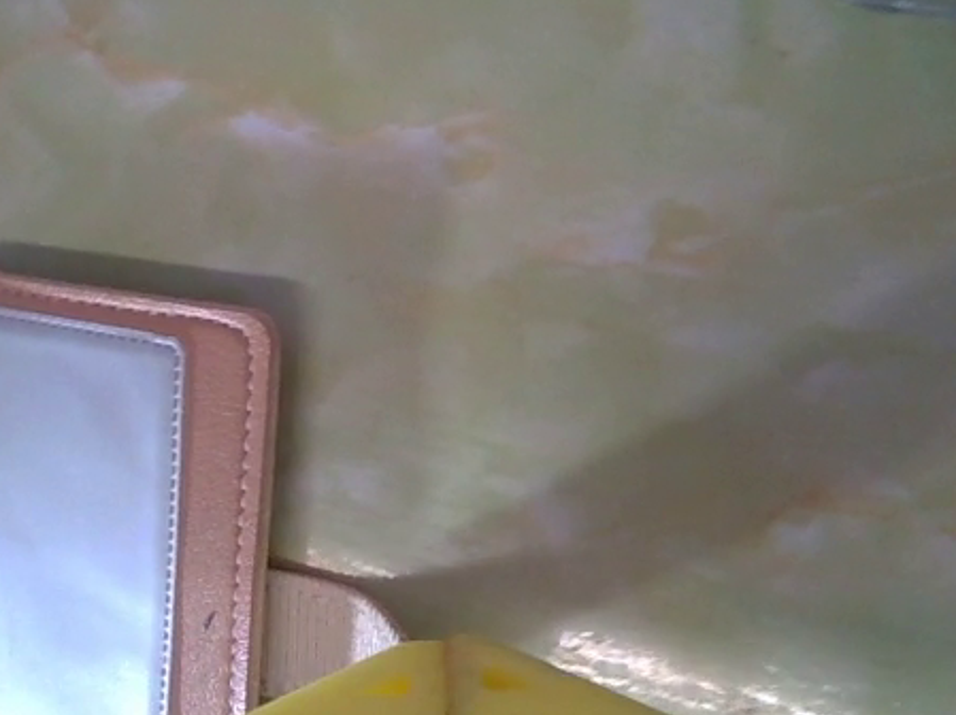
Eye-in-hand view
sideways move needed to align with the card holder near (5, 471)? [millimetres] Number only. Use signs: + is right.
-73
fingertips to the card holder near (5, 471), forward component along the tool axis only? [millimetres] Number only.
48
